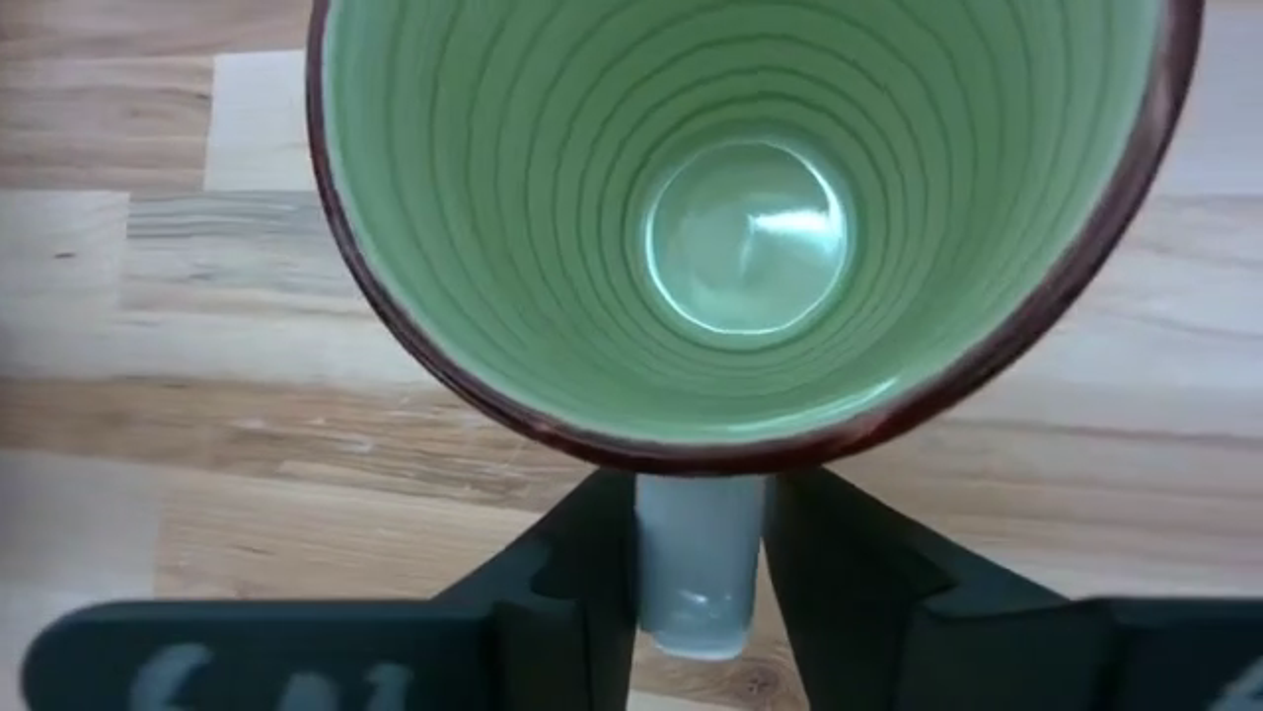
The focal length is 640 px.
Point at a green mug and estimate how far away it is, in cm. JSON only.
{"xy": [721, 220], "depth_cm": 13.5}
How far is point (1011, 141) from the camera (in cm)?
8.1
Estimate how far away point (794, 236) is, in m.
0.133
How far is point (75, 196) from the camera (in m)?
0.218
